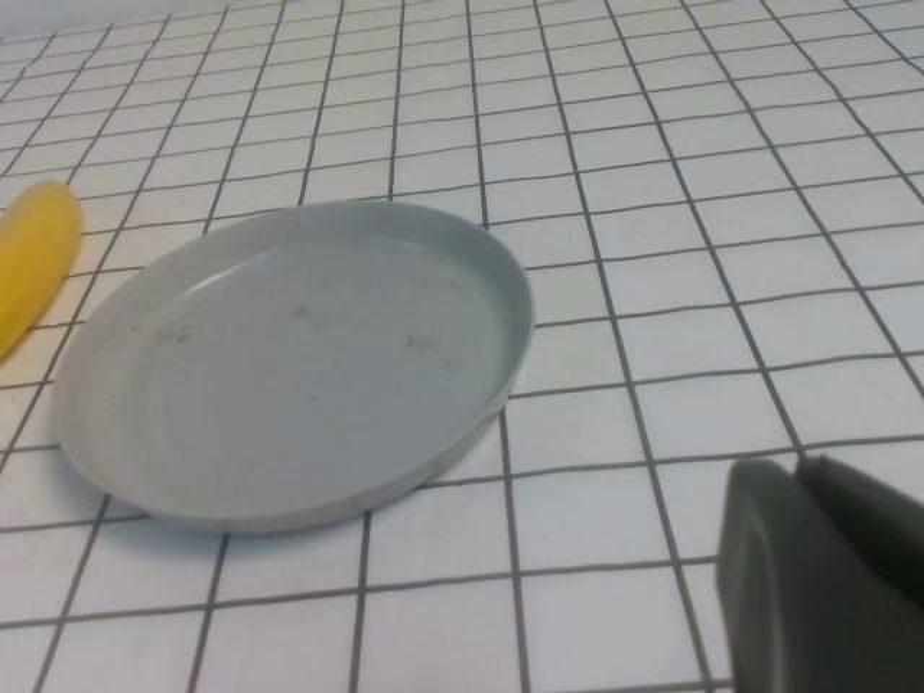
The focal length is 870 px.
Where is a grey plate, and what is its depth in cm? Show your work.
Location: (290, 363)
Edges: (52, 419), (534, 319)
Span in the image = √((534 - 52)² + (419 - 319)²) = 492 px
Actual span ≈ 18.8 cm
Distance = focal length × actual span / span in the image = 870 × 18.8 / 492 = 33.2 cm
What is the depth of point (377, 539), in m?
0.290
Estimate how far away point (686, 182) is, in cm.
42.4
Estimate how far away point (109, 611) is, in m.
0.284
